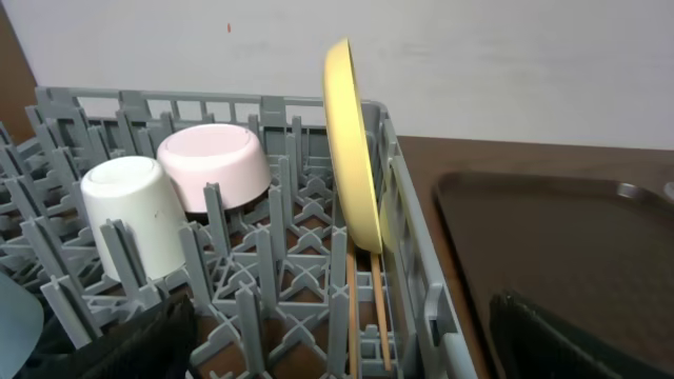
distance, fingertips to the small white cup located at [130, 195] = 24.7 cm
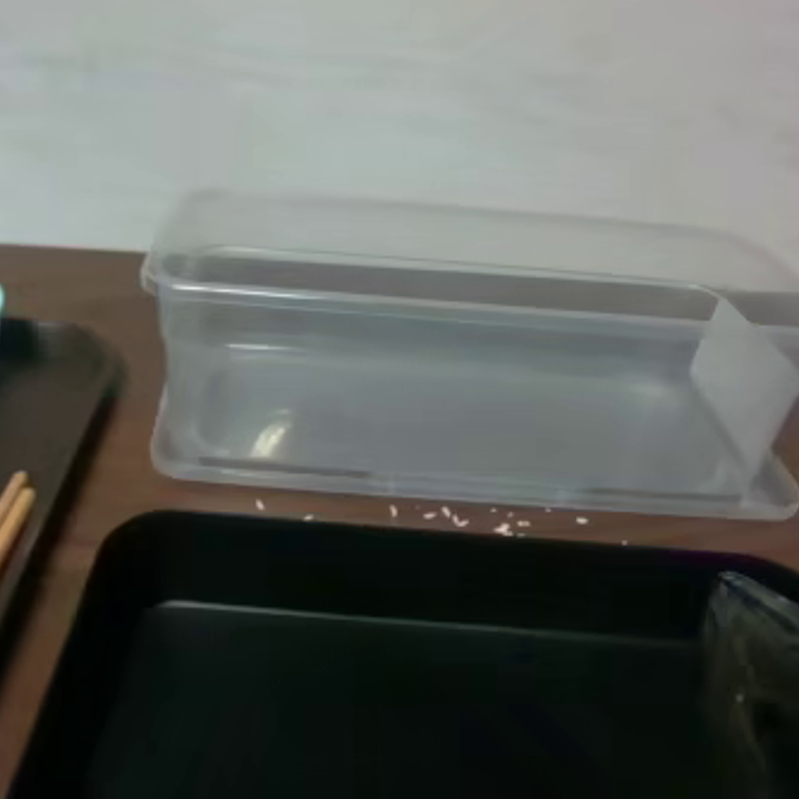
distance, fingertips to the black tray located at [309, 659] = 21.2 cm
